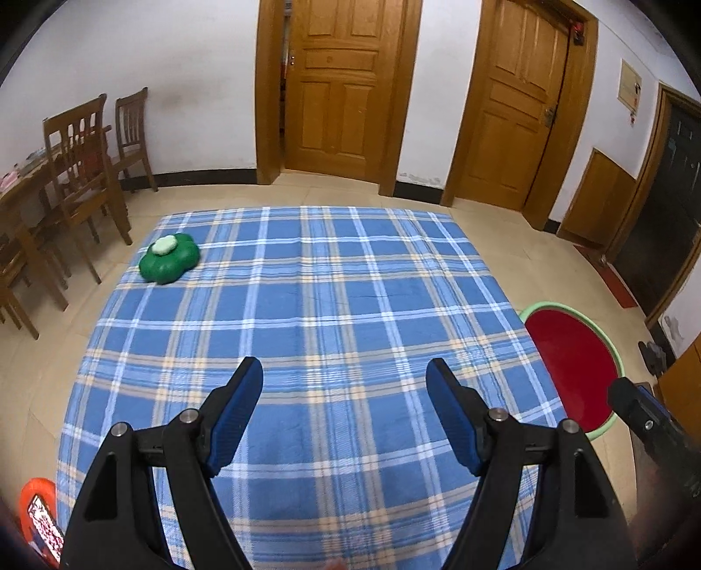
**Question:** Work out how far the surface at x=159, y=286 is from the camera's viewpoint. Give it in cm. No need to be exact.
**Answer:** 30cm

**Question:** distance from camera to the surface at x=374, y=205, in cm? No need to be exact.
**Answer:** 169cm

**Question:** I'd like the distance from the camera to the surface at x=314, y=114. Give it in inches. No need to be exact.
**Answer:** 66in

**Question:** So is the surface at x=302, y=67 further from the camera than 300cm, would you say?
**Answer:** No

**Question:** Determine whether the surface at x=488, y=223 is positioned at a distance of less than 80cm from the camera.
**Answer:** No

